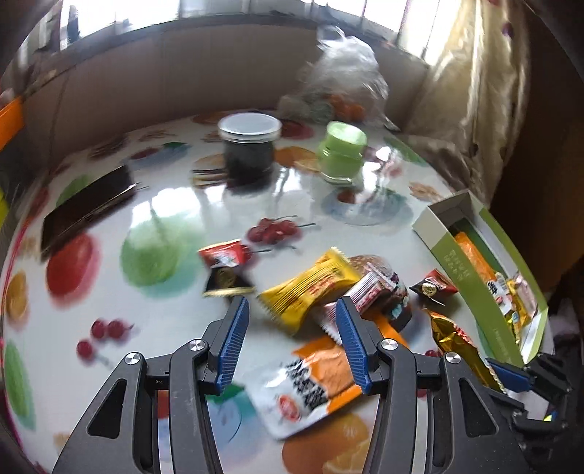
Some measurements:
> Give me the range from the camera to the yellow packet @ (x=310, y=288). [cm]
approx. 16.1 cm
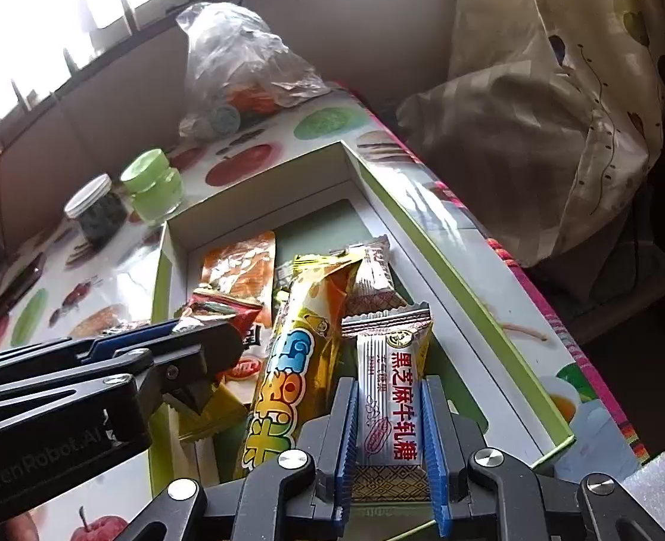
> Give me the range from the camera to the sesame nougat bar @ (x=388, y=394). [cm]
approx. 10.9 cm
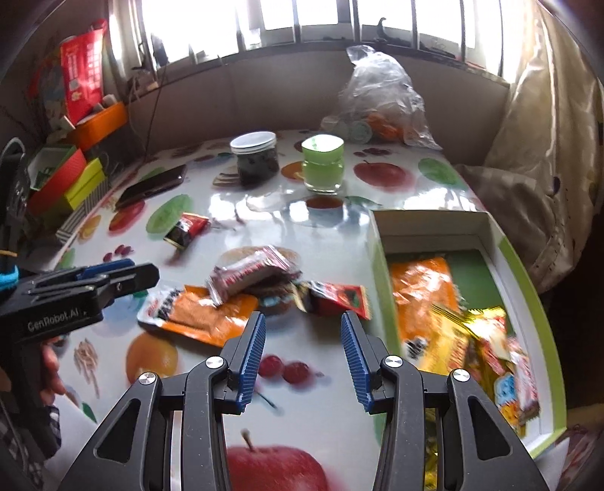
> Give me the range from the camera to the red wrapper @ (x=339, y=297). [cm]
approx. 17.7 cm
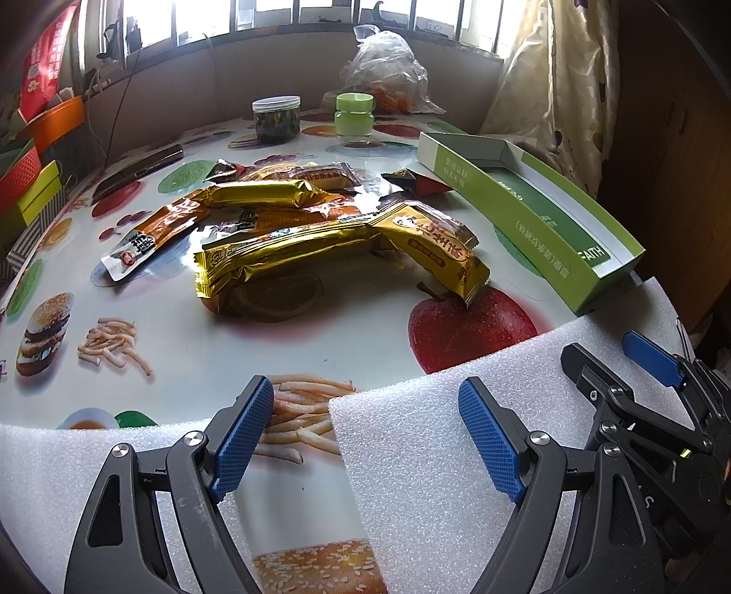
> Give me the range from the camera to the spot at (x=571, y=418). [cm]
approx. 10.9 cm
